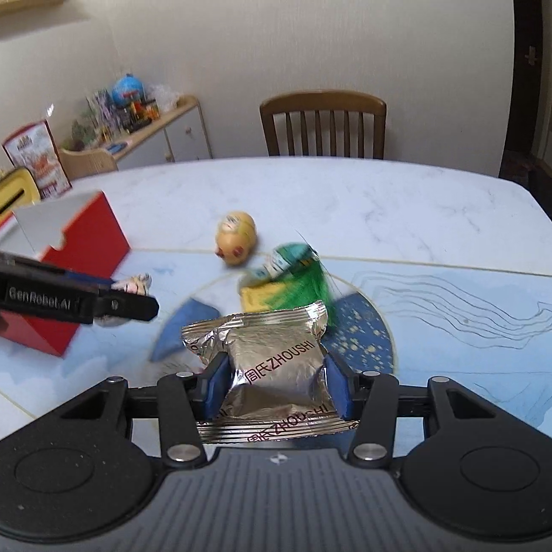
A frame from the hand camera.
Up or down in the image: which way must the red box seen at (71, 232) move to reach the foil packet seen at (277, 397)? down
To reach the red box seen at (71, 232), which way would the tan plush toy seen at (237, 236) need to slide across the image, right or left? left
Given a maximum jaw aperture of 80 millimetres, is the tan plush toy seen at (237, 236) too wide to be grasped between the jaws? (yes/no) no
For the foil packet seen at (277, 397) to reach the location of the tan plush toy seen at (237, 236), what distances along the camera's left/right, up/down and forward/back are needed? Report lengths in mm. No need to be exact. left 47 millimetres, up 103 millimetres, forward 240 millimetres
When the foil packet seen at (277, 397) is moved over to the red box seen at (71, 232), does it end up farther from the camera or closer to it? farther
